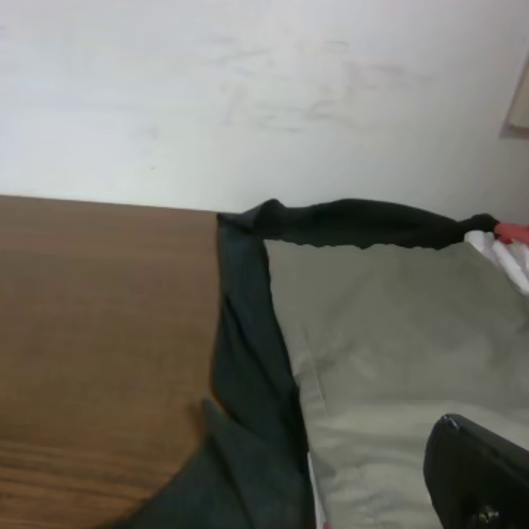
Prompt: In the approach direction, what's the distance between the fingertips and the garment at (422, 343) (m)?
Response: Around 0.256m forward.

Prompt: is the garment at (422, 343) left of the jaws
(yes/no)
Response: No.

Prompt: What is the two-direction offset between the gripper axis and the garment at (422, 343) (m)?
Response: Go 0.176m right and 0.150m down.

